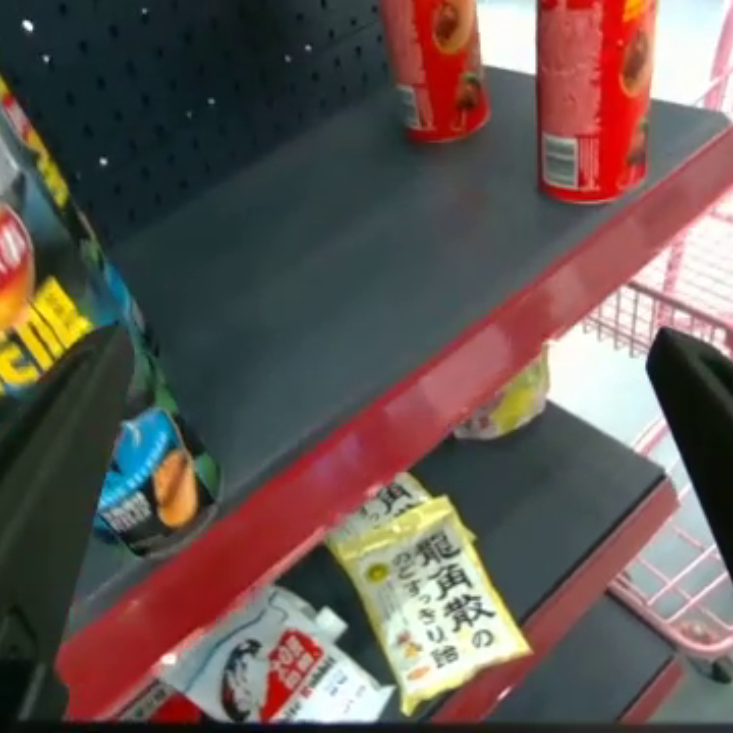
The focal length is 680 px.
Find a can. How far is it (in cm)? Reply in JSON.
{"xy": [593, 149], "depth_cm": 39.4}
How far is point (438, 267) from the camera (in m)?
0.406
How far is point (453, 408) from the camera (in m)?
0.372
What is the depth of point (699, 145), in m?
0.430
